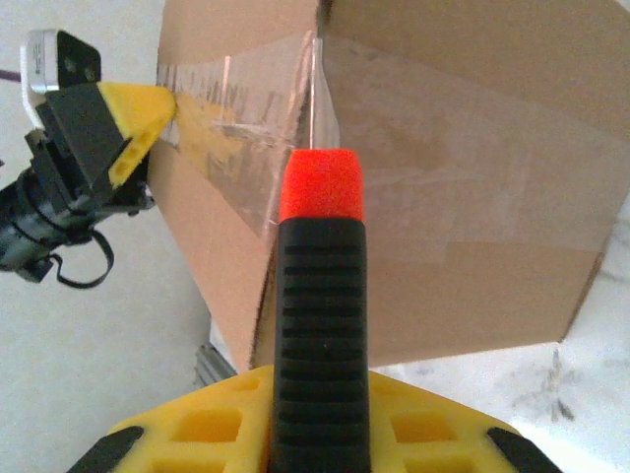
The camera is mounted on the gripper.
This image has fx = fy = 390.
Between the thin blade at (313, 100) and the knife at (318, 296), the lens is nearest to the knife.
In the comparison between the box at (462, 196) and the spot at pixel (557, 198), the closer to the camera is the box at (462, 196).
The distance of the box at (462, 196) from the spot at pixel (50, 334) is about 71.0 centimeters.
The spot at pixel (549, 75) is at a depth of 13.5 centimeters.
